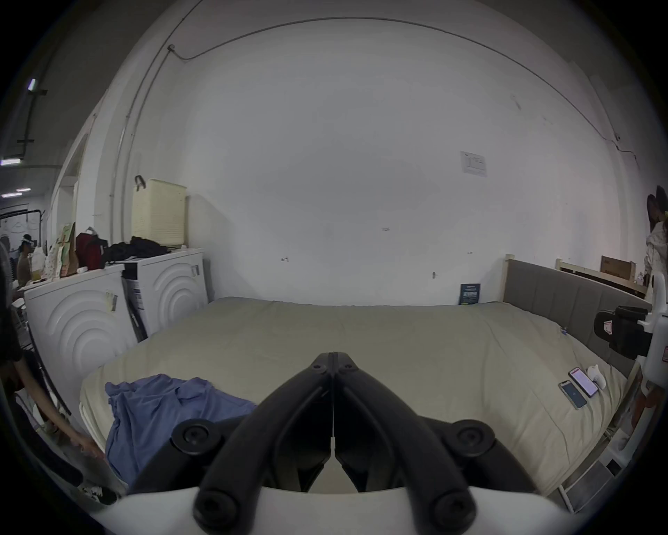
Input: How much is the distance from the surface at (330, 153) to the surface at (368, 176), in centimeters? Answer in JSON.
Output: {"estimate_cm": 29.3}
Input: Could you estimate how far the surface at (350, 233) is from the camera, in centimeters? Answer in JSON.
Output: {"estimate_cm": 121.9}
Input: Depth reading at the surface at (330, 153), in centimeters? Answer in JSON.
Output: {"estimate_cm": 114.3}
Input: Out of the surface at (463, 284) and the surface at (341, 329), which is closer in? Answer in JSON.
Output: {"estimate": "surface at (341, 329)"}
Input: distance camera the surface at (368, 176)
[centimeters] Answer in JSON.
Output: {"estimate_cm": 115.1}
